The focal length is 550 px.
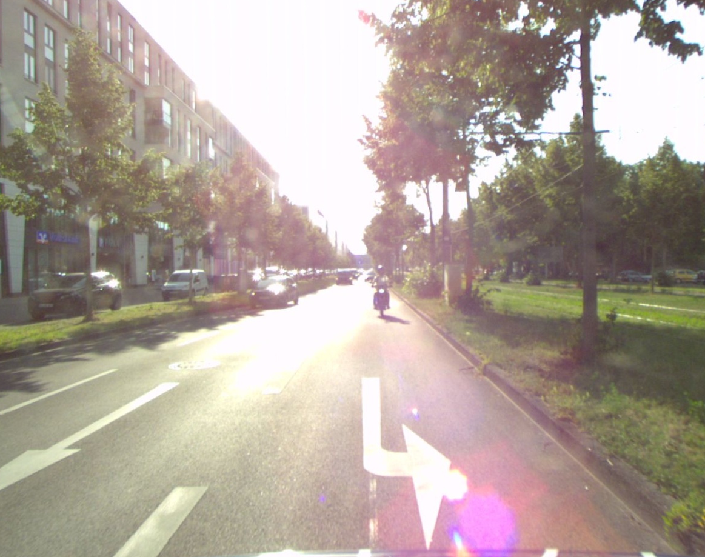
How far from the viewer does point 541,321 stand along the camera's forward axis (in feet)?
52.2

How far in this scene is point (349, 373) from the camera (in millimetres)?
9070

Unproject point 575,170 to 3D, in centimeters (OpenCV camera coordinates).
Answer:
(1403, -676, 3406)

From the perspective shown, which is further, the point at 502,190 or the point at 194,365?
the point at 502,190

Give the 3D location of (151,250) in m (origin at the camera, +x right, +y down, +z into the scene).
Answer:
(-20.08, -2.82, 56.15)

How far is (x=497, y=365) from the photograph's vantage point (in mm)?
8295

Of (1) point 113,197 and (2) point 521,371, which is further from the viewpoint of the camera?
(1) point 113,197

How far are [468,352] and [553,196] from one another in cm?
3091

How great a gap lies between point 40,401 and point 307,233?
158 ft

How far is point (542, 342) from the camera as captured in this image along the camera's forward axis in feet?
34.8

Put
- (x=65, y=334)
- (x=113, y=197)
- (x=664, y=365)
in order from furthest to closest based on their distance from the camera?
(x=113, y=197)
(x=65, y=334)
(x=664, y=365)

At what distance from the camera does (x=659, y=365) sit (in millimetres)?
8336

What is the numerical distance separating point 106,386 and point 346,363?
3.98 m

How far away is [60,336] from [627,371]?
13.3 meters

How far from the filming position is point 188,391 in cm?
817

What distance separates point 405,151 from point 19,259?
28.8m

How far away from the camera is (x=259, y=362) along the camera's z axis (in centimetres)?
1051

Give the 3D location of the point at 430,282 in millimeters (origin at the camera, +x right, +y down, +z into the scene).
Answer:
(3870, 191, 26733)

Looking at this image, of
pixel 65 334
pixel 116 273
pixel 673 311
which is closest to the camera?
pixel 65 334

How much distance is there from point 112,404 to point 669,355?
8974mm

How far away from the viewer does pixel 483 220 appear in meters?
57.9

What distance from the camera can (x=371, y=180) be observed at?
27990 millimetres

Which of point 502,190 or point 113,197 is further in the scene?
point 502,190
